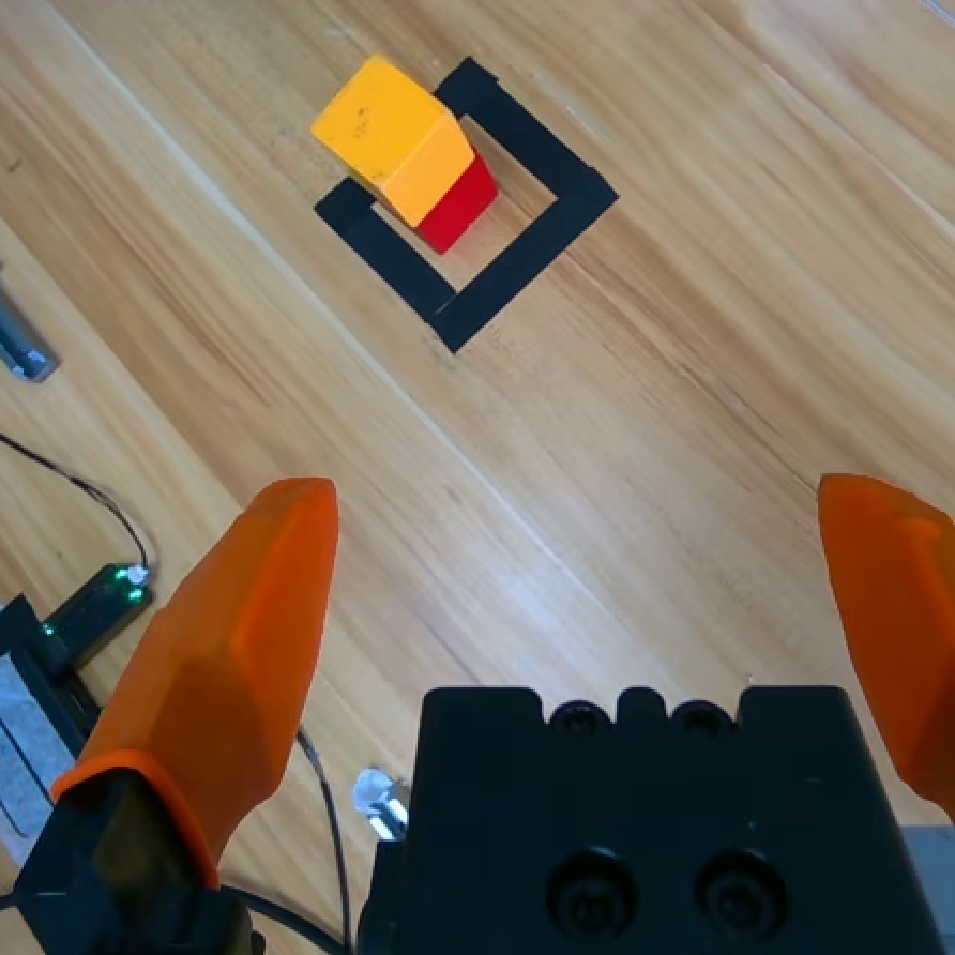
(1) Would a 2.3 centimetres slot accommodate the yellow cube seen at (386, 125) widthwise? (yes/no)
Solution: No.
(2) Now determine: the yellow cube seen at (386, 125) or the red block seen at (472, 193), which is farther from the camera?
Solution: The red block.
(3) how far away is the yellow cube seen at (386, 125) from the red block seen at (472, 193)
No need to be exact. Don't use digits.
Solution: Six centimetres.
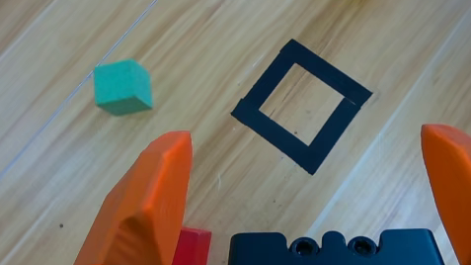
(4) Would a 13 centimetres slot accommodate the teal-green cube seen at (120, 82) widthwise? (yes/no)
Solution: Yes.
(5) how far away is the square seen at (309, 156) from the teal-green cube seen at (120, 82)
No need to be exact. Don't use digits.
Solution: Nineteen centimetres.
